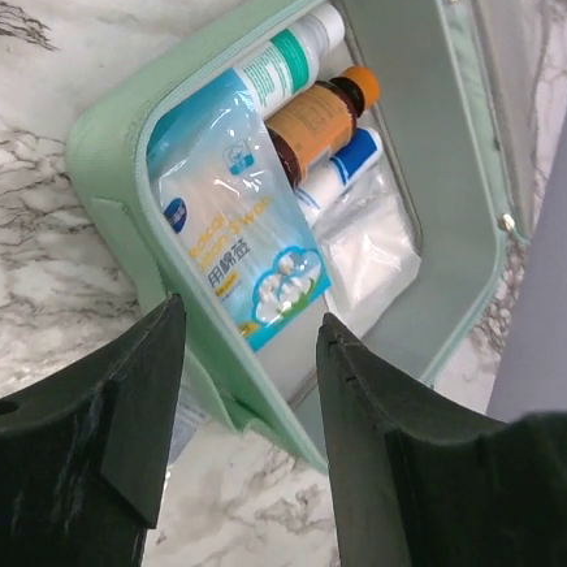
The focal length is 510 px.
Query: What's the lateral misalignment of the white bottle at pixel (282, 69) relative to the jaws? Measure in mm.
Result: Right 15mm
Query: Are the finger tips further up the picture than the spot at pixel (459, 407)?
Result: Yes
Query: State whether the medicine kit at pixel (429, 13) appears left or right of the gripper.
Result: Right
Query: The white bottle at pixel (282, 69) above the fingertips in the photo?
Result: Yes
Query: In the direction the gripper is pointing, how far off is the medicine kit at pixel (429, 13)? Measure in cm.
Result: 22.1cm
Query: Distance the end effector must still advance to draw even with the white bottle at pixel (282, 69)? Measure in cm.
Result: 16.7cm
